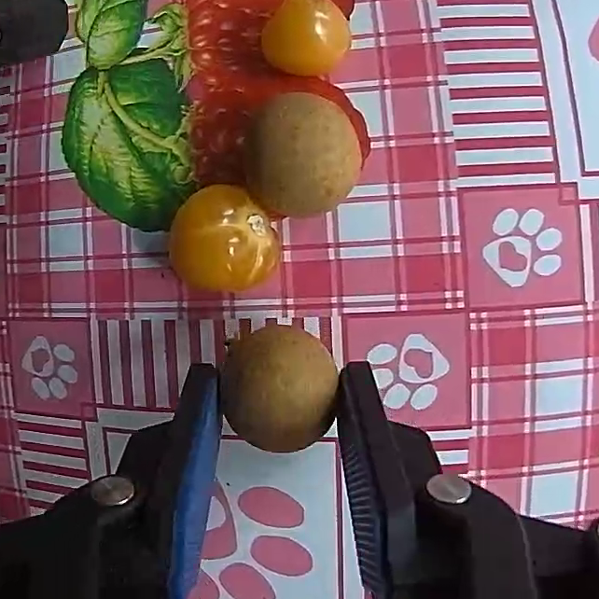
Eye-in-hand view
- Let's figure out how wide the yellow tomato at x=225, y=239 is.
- 2.5 centimeters or so.
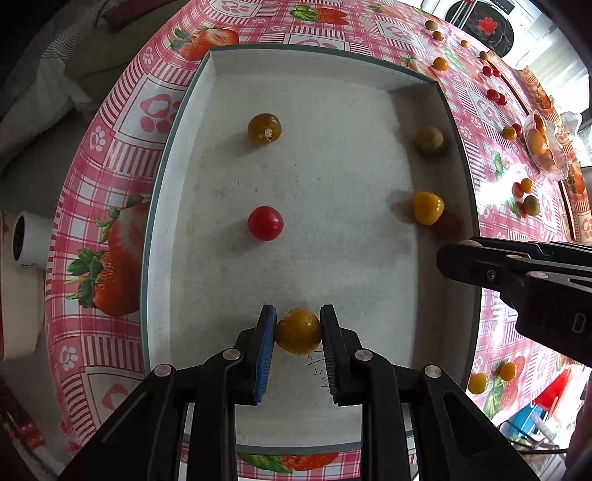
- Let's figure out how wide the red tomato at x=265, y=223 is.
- 2.1 centimeters or so.
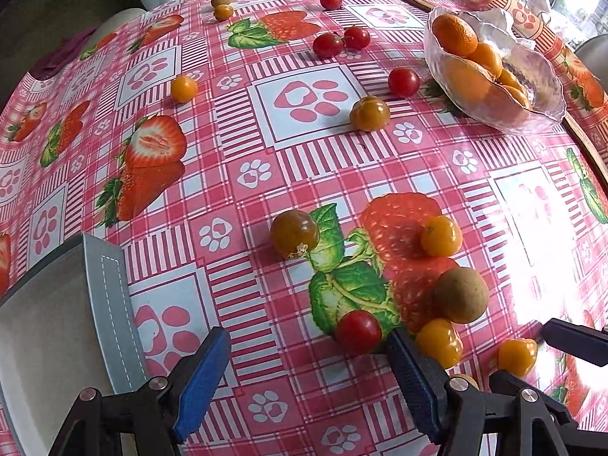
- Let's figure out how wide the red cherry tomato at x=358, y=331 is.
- 1.9 centimeters or so.
